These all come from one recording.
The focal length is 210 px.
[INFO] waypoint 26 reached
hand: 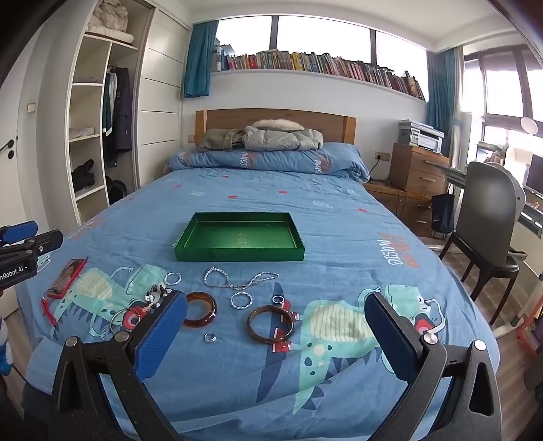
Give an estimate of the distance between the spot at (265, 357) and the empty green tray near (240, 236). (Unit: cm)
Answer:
35.9
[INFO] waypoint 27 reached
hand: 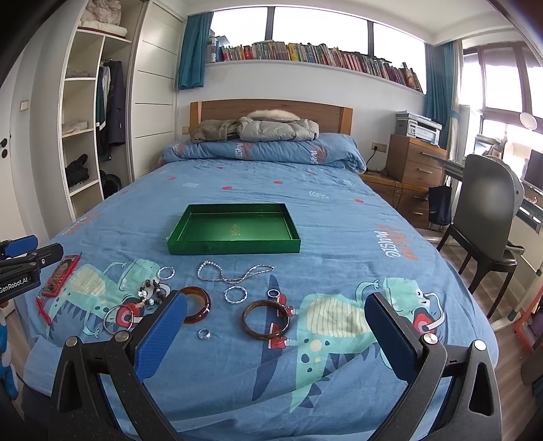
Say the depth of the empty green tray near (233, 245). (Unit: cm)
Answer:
44.0
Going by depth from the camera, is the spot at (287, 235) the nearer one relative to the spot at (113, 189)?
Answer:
yes
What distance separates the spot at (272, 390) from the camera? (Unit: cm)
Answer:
21.5
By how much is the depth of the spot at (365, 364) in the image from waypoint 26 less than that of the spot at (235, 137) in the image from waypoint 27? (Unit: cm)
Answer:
121.1
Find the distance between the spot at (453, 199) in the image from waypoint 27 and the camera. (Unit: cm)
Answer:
140.7
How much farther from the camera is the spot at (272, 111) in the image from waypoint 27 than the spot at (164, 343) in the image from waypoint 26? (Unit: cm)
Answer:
139.8
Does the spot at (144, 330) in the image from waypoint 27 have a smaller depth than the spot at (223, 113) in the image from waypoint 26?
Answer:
yes
